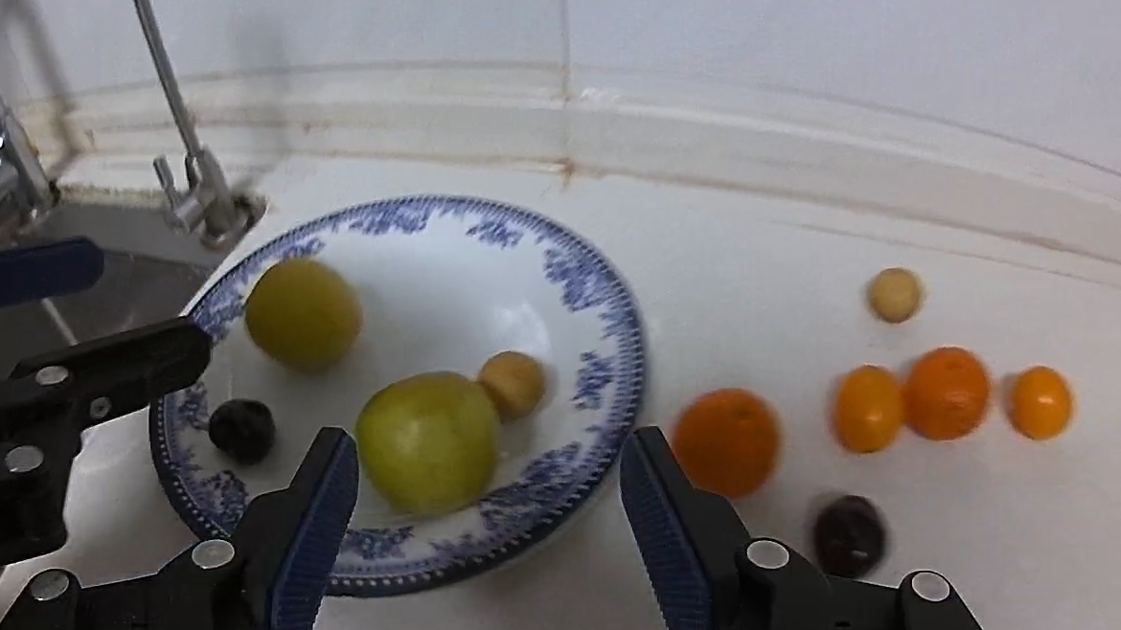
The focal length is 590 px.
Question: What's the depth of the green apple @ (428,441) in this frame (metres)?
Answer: 0.174 m.

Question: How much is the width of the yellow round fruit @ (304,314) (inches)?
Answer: 1.9 in.

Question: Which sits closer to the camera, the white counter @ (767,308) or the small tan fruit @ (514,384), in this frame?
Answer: The small tan fruit.

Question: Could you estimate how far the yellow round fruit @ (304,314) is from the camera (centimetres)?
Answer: 22.5 cm.

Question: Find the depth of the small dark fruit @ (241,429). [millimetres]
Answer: 209 mm.

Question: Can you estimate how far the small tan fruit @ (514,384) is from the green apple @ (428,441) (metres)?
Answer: 0.049 m.

